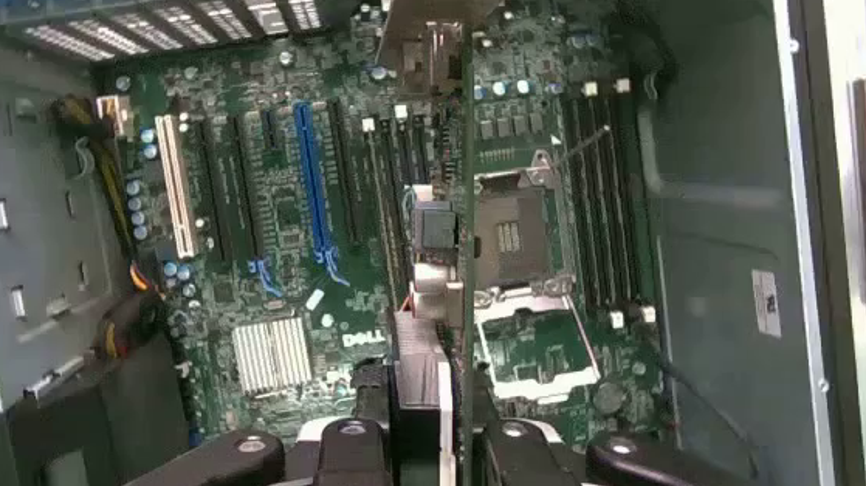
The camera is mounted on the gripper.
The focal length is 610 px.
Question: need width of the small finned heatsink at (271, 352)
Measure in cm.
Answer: Roughly 4.5 cm.

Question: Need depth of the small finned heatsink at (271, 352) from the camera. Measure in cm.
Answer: Approximately 38.2 cm.

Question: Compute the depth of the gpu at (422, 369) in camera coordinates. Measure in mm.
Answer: About 128 mm.

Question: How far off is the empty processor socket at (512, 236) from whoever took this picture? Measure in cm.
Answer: 38.7 cm, roughly.

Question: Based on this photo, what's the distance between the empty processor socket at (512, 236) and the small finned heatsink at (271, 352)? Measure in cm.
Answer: The distance is about 16.8 cm.

